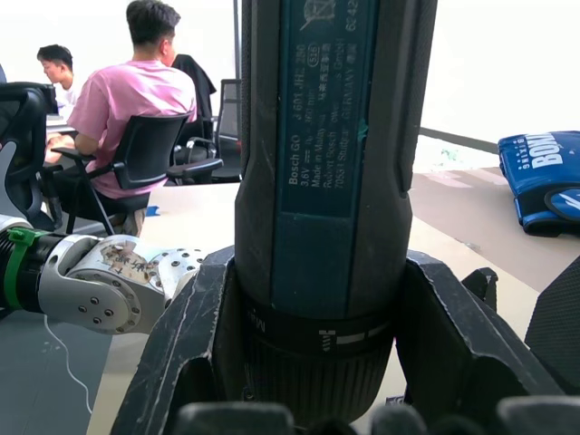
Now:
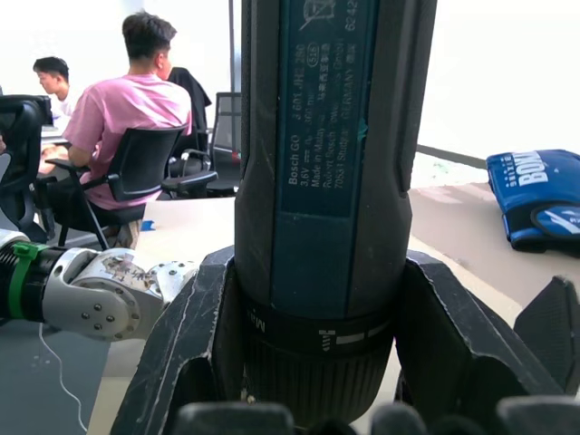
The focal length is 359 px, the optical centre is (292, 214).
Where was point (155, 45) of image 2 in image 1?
[160, 32]
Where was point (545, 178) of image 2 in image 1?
[559, 161]
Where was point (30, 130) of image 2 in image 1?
[35, 118]
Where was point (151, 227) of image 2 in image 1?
[156, 213]
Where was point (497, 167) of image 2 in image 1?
[510, 149]
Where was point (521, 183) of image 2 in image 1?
[534, 165]
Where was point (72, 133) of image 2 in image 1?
[77, 121]
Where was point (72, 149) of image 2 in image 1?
[79, 137]
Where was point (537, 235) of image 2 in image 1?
[552, 218]
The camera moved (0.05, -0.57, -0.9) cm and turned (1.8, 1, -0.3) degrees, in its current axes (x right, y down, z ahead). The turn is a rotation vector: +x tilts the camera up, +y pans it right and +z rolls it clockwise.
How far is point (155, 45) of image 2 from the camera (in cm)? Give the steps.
In image 1: (160, 32)
Lens distortion: small
With the camera's turn undone = (160, 32) rotated by (-1.8, -1, 0.3) degrees = (156, 44)
Parallax in x = 156 - 155 = 1 px, too small to triangulate
Depth ~ 142.3 cm
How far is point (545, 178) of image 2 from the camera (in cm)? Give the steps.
In image 1: (559, 161)
Lens distortion: small
With the camera's turn undone = (559, 161) rotated by (-1.8, -1, 0.3) degrees = (549, 174)
Parallax in x = 549 - 545 = 4 px, too small to triangulate
Depth ~ 56.7 cm
